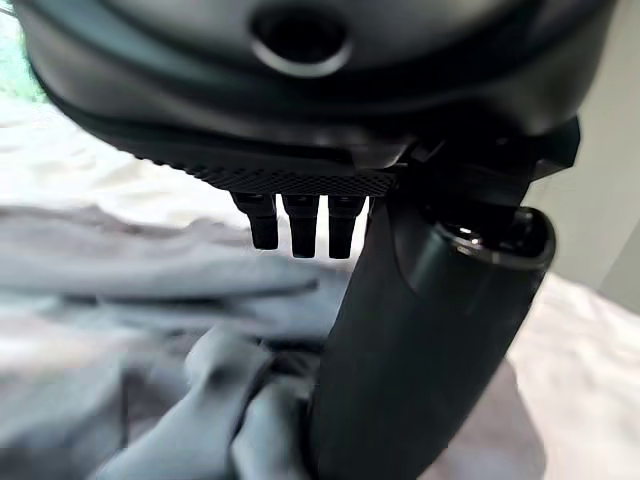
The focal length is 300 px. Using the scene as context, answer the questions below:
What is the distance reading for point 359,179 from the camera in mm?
80

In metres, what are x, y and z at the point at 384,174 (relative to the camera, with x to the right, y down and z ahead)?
(0.013, -0.019, 0.076)

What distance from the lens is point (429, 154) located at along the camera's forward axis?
2.64 inches

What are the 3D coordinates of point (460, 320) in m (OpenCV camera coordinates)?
(0.027, 0.015, 0.066)

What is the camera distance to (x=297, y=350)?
0.149m

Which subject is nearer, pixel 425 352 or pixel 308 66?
pixel 308 66

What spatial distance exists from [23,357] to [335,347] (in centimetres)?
13.9

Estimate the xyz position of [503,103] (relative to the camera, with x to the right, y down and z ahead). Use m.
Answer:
(0.029, -0.026, 0.053)

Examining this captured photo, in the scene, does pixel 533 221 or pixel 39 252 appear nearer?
pixel 533 221

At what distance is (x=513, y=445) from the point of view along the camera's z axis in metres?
0.116

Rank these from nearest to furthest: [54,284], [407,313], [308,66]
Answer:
[308,66]
[407,313]
[54,284]

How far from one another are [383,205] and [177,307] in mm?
129

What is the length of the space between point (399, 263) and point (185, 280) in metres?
0.123

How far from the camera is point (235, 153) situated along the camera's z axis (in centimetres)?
6.5

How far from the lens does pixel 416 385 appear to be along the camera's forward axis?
3.01 inches

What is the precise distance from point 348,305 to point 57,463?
0.124 meters

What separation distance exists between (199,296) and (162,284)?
1.9 centimetres

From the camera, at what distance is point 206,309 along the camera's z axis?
15.4cm

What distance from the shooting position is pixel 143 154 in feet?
0.212

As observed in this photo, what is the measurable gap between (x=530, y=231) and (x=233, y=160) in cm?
6.9

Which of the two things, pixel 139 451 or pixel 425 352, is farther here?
pixel 139 451

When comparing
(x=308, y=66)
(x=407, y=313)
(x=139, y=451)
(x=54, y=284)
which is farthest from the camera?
(x=54, y=284)

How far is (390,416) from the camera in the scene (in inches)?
3.23
